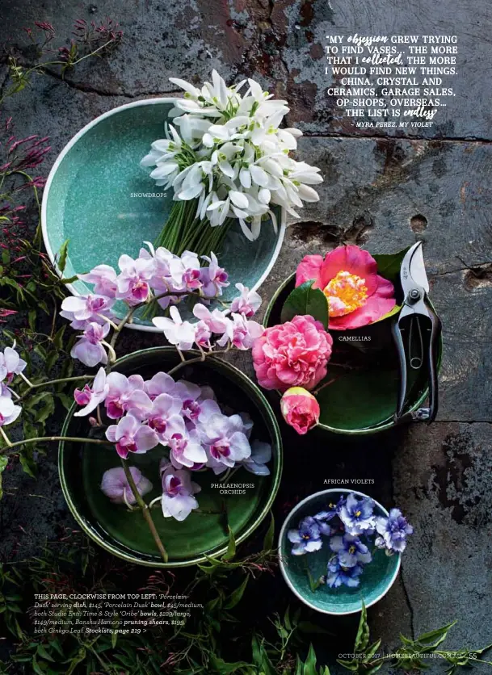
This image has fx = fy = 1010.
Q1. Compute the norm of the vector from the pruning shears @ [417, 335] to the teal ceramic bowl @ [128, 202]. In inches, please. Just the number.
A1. 15.0

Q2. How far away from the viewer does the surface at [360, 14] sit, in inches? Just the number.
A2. 50.4

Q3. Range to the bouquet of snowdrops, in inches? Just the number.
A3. 43.7

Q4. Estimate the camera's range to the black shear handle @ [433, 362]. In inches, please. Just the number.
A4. 43.7

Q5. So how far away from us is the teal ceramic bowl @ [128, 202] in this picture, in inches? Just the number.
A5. 47.9

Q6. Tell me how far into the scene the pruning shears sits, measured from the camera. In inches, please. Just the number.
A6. 44.3

